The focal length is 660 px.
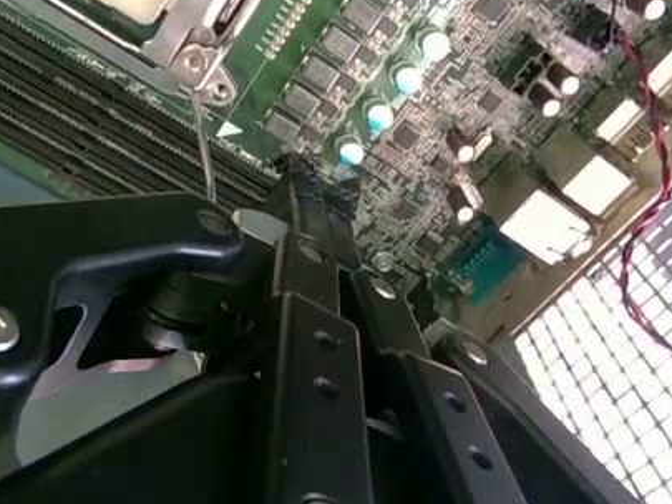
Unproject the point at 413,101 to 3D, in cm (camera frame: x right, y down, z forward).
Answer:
(2.4, -4.7, 21.2)

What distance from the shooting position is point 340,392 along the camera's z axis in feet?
0.28

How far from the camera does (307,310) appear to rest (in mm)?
97

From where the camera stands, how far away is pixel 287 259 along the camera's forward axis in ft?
0.37

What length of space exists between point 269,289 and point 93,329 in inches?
1.11

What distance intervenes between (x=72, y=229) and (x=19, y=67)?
0.13 meters

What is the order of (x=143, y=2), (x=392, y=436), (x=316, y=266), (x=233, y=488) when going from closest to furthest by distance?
(x=233, y=488), (x=392, y=436), (x=316, y=266), (x=143, y=2)

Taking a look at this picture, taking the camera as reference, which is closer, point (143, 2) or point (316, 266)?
point (316, 266)

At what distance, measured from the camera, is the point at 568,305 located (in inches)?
8.13

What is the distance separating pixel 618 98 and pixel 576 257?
49 millimetres

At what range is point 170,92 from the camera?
0.662 ft

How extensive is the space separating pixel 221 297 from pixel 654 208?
0.14m

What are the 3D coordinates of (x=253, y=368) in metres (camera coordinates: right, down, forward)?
(-0.012, 0.016, 0.091)

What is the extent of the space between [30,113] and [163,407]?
0.527 feet

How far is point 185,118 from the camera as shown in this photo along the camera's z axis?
209 millimetres

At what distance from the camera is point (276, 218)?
136 mm

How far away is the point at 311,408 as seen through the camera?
77mm

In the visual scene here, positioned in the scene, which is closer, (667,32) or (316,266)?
(316,266)

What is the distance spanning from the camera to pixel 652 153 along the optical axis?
0.21 m

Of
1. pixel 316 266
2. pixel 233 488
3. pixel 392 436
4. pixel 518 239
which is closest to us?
pixel 233 488

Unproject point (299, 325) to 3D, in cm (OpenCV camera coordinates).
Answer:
(-0.5, 1.0, 9.2)

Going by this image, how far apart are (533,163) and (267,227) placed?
0.12 m

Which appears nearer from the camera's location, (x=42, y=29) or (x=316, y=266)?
(x=316, y=266)
